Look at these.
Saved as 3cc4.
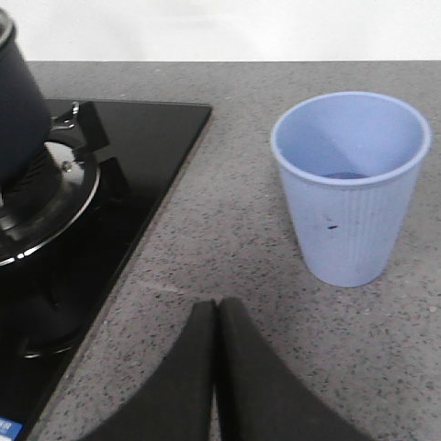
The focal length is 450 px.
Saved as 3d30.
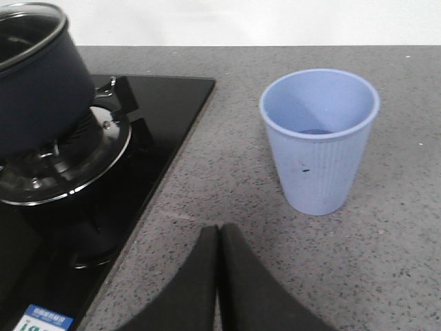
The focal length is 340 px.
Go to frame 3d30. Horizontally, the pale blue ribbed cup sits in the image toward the right.
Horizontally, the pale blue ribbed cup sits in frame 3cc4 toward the right.
